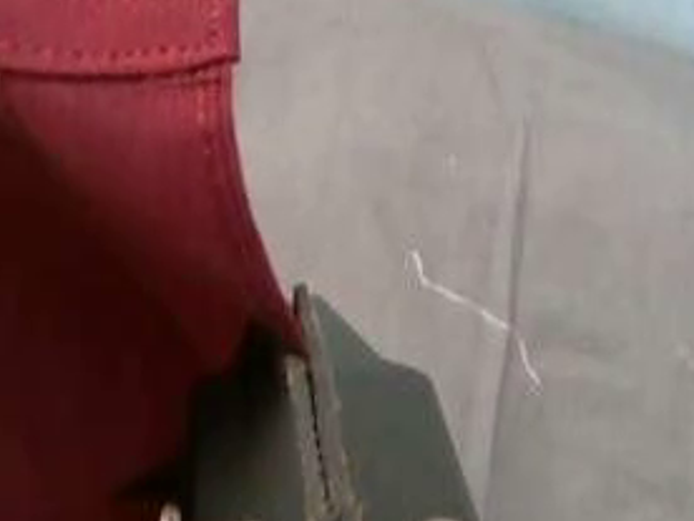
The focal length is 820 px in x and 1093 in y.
Operator: How far away does the surface at column 534, row 366 sit from the point where this was shot?
Robot: Somewhere near 37.3cm.
Operator: How far away does the surface at column 411, row 54 sit from the point where this was shot?
Robot: Somewhere near 47.8cm.
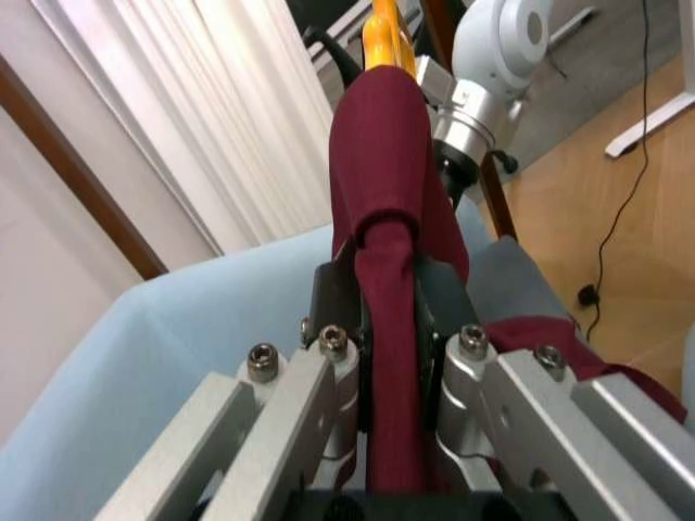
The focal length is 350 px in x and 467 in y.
Operator: How far away does the surface at column 202, row 477 sit from the point where this was shot?
Robot: Somewhere near 7.0cm.
Operator: How far away does the surface at column 561, row 140 sit from the point where this was shot?
Robot: Somewhere near 140.3cm.
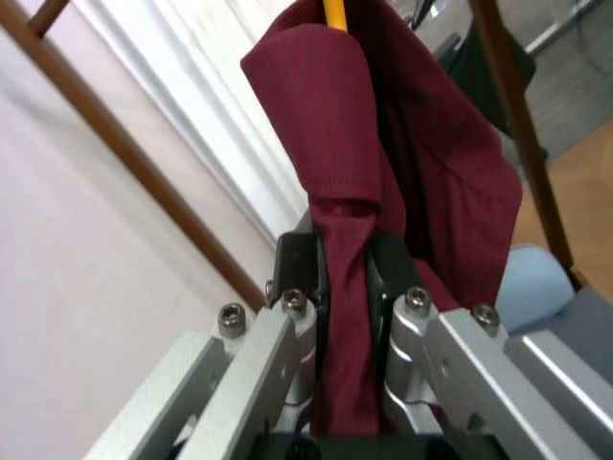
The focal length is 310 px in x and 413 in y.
Operator: How far away does the surface at column 40, row 377 sit from the point where this was shot?
Robot: Somewhere near 47.3cm.
Operator: How far away does the surface at column 366, row 237 sit from the point where this was shot?
Robot: Somewhere near 11.1cm.
